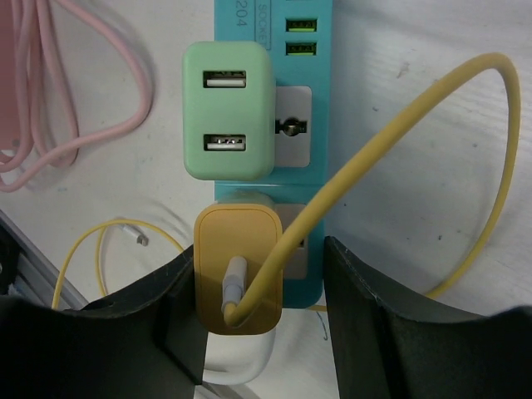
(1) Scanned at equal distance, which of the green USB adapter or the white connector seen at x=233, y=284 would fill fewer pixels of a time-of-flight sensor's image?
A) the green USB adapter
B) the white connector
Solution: B) the white connector
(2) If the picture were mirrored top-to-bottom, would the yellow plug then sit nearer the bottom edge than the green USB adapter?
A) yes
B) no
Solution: B) no
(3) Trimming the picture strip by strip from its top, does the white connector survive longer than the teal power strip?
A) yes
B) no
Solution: A) yes
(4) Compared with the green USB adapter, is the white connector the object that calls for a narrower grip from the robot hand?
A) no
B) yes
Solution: B) yes
